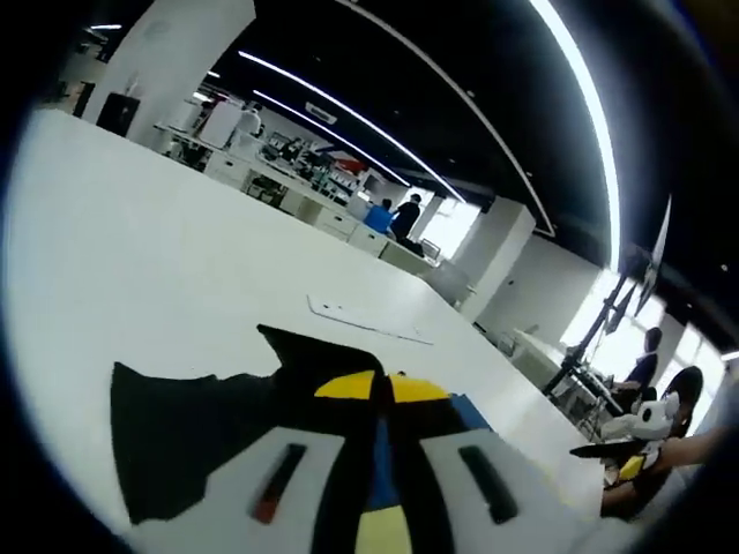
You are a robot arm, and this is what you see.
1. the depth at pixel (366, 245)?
Approximately 241.9 centimeters
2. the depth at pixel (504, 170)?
Approximately 333.6 centimeters
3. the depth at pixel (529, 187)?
Approximately 311.0 centimeters
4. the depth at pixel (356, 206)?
Approximately 272.9 centimeters
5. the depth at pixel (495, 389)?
Approximately 45.1 centimeters
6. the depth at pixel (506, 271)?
Approximately 415.0 centimeters
